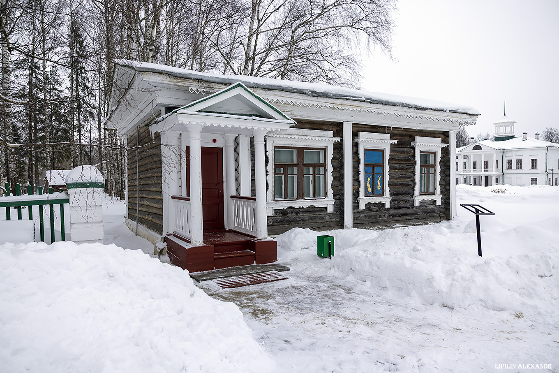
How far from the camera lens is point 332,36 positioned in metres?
17.2

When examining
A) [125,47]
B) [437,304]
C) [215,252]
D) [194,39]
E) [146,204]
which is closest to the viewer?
[437,304]

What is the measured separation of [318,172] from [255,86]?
290 cm

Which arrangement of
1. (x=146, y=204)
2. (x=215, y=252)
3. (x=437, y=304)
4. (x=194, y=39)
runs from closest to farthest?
(x=437, y=304) → (x=215, y=252) → (x=146, y=204) → (x=194, y=39)

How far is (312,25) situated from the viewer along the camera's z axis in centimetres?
1692

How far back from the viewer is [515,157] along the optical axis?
43414 millimetres

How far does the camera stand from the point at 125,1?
9822 millimetres

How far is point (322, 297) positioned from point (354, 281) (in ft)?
2.99

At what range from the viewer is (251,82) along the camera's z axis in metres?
7.21

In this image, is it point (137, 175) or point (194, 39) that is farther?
point (194, 39)

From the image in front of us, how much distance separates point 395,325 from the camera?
3.72 metres

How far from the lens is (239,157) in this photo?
296 inches

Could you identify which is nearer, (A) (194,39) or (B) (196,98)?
(B) (196,98)

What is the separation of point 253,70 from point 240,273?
1405 cm

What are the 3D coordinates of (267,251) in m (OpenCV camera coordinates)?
(-0.23, 1.26, 6.55)

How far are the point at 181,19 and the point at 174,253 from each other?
1133 cm

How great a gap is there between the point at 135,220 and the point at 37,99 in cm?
630

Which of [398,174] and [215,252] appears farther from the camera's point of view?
[398,174]

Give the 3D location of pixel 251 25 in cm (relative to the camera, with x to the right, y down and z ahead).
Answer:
(-127, -726, 1537)

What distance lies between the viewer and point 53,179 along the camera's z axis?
3.93m

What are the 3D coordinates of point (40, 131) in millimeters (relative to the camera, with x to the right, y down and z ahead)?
(-5332, -1221, 7599)

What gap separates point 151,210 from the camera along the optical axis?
27.4 feet

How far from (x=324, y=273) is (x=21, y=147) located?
5143 mm
